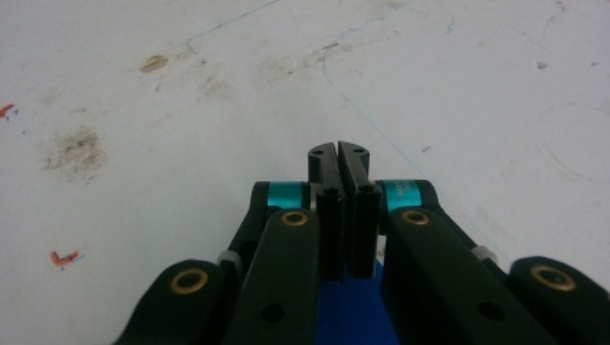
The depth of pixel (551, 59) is 0.19 meters.
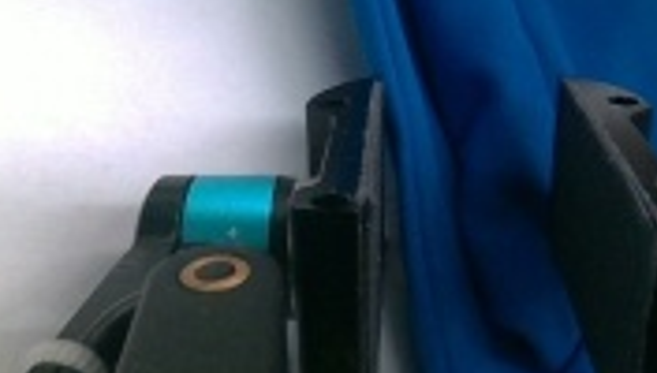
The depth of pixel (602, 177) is 0.09 meters.
